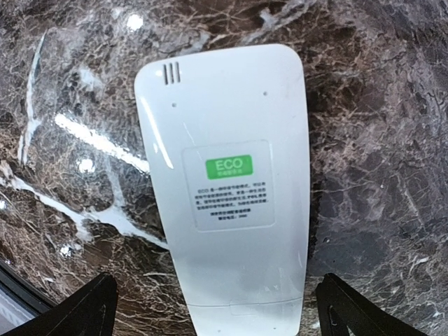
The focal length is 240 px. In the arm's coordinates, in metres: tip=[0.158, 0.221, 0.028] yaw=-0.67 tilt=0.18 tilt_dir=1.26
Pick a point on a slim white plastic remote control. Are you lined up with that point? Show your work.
Slim white plastic remote control: pixel (227, 182)
Going straight down, the gripper lands at: (218, 290)
Offset right in the picture ≈ 0.004 m
Offset up in the picture ≈ 0.049 m
Picture right, in the arm's axes = (cos(yaw), sin(yaw)) = (cos(-0.67), sin(-0.67)) = (0.784, -0.621)
Picture up, in the arm's axes = (-sin(yaw), cos(yaw)) = (0.621, 0.784)
Move = offset right × picture right + offset up × picture up = 0.004 × (0.784, -0.621) + 0.049 × (0.621, 0.784) = (0.034, 0.036) m
Target = tip + move = (0.158, 0.221) + (0.034, 0.036) = (0.192, 0.257) m
Distance to move = √(0.034² + 0.036²) = 0.050 m
Lined up (within 0.02 m)? 0.050 ≥ 0.02, so no
